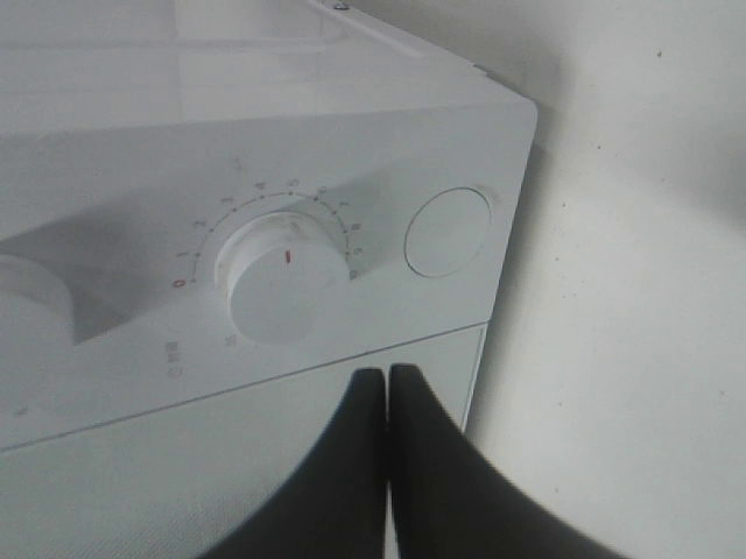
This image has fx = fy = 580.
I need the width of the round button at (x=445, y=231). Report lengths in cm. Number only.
3.5

